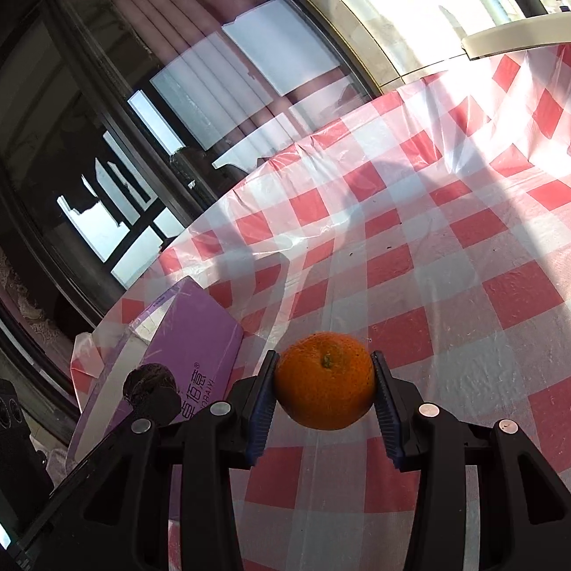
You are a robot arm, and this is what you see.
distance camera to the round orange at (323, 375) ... 0.094 m
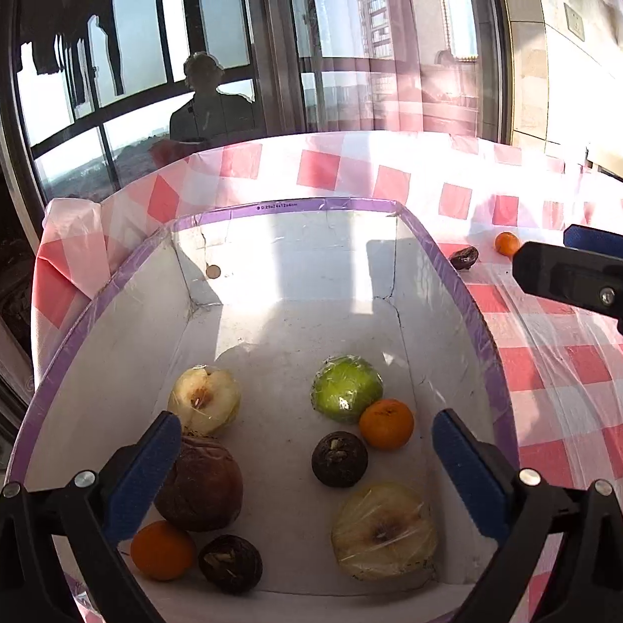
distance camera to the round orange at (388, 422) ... 0.198 m
